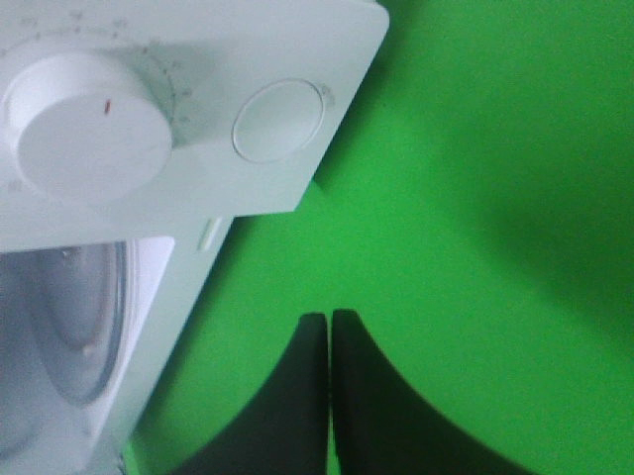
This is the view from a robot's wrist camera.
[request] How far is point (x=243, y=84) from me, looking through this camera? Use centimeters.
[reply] 14.9 cm
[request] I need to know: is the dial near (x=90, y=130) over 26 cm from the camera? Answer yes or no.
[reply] No
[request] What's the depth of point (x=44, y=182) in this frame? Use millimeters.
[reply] 122 mm
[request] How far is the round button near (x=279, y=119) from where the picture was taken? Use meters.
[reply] 0.168 m
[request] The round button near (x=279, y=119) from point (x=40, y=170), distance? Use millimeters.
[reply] 75 mm
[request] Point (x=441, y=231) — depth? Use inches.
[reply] 6.8 in
